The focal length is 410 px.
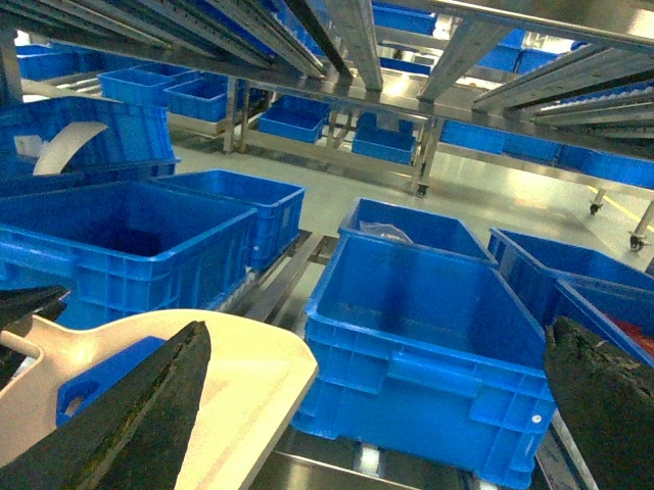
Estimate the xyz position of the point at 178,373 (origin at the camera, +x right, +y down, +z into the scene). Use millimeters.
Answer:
(-31, 24, 82)

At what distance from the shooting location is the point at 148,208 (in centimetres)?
94.6

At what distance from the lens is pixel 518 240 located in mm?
1258

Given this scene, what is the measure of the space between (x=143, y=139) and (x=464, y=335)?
101.5 centimetres

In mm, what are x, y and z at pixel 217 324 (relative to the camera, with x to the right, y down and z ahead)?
(-113, 68, 393)

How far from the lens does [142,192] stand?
935mm

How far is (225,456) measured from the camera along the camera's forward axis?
29.5 cm

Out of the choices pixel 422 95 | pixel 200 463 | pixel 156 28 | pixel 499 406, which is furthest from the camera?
pixel 422 95

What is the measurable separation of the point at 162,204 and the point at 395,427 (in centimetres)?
72.0

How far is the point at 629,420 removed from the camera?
0.07m

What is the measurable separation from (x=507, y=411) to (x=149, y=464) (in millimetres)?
481

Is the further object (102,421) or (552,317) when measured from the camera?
(552,317)

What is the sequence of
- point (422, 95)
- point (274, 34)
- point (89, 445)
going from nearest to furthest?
point (89, 445)
point (274, 34)
point (422, 95)

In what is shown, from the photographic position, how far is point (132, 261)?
0.52 metres

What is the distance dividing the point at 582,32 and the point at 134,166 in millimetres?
1088

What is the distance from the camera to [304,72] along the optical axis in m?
1.13

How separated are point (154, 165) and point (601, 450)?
1305mm

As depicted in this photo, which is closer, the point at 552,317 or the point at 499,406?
the point at 499,406

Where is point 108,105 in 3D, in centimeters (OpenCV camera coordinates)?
(-57.9, -38.0, 104.5)

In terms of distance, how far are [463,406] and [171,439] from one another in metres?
0.46

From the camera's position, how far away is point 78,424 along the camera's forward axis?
0.07 meters

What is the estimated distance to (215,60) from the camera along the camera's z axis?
45.49 inches

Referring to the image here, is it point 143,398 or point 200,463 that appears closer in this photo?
point 143,398
